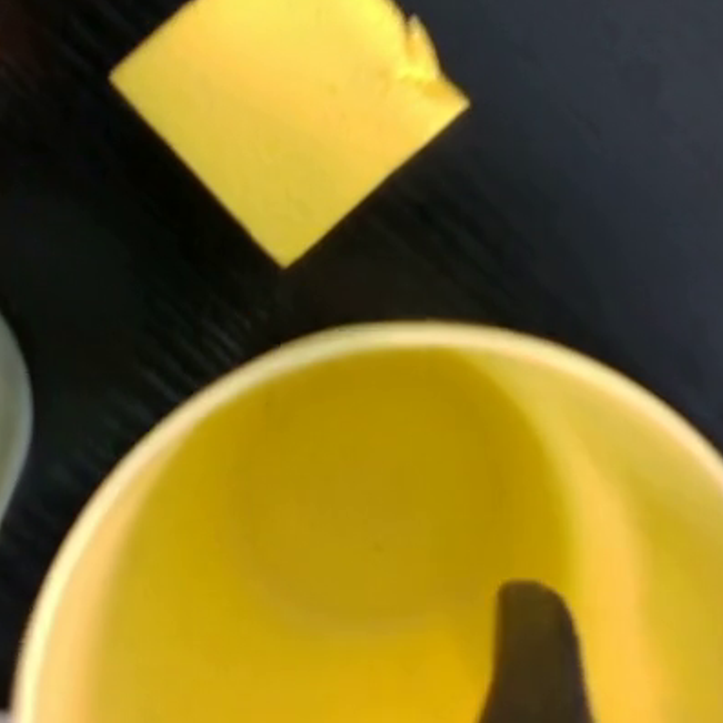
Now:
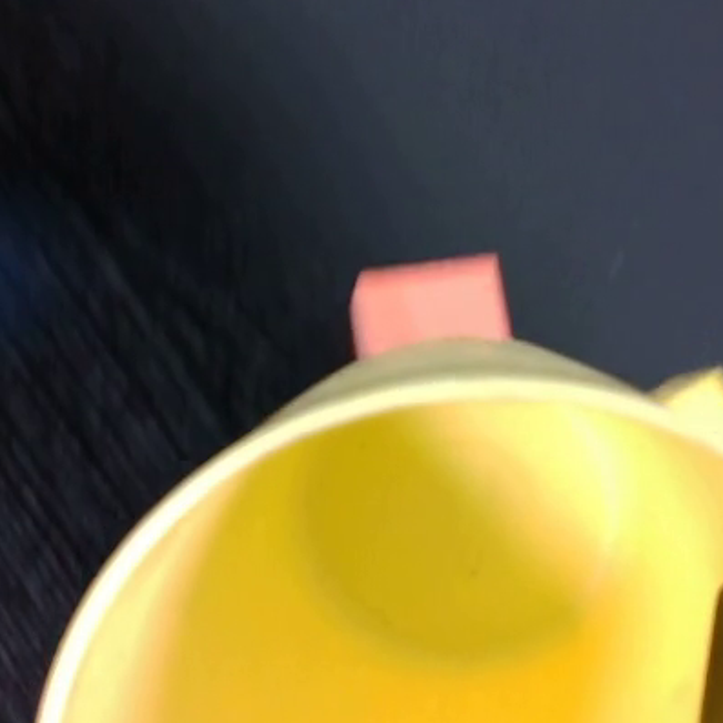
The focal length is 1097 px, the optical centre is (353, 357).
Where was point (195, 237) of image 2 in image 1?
out of view
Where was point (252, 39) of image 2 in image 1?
out of view
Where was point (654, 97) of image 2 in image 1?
out of view
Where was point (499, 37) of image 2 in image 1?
out of view
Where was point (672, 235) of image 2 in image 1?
out of view
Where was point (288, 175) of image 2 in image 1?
out of view
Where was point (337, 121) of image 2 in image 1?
out of view
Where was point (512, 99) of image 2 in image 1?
out of view
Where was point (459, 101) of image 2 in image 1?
out of view
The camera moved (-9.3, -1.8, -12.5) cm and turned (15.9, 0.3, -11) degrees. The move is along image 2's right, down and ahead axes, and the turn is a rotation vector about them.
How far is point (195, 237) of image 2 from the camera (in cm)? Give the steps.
In image 1: out of view, so can't triangulate
Estimated depth ≈ 31.7 cm
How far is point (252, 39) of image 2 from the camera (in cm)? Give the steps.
In image 1: out of view, so can't triangulate
Estimated depth ≈ 32.8 cm
